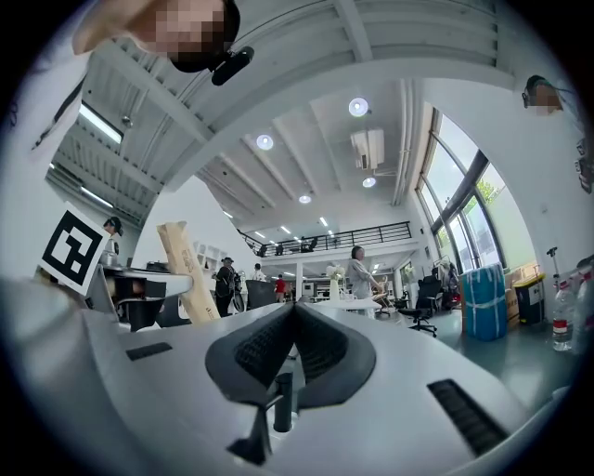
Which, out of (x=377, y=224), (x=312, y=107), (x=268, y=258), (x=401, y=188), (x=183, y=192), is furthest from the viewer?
(x=268, y=258)

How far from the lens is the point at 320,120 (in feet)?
12.707

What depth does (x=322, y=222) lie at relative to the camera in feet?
24.167

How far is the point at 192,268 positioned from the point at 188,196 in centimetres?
397.4

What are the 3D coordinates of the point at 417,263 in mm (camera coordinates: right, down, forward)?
(4858, 1124, 4600)

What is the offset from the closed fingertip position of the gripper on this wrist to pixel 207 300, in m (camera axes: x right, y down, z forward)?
(-0.138, 0.052, 0.086)

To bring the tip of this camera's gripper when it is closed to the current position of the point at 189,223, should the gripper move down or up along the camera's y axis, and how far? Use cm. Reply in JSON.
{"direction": "up", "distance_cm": 35.8}

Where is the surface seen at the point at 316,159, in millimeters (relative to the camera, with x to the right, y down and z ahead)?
(836, -3243, 5489)

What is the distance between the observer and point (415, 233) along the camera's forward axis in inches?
182.60

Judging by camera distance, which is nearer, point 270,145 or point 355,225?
point 270,145

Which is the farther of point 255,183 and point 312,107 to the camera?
point 255,183

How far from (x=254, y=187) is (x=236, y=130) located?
592.5 cm

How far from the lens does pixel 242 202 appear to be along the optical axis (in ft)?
26.001

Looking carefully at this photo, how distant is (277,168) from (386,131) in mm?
4717

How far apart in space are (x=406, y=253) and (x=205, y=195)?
7.789 metres

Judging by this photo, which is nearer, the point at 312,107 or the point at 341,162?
the point at 312,107

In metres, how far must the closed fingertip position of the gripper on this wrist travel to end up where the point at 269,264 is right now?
7.743

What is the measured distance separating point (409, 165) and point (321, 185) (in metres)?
4.034

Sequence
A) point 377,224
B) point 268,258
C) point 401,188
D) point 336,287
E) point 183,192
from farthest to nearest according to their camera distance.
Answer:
1. point 268,258
2. point 377,224
3. point 401,188
4. point 183,192
5. point 336,287

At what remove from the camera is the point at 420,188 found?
13.425 feet

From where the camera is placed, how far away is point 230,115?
3.893 ft

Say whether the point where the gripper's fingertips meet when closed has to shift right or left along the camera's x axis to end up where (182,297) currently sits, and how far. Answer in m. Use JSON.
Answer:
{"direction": "left", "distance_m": 0.170}

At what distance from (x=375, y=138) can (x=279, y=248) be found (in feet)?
22.789

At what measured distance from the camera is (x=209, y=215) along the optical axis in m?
3.617

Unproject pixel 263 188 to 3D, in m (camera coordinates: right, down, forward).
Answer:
(-1.851, -2.578, 7.261)

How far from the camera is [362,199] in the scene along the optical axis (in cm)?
642.5

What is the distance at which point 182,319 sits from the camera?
5.139 feet
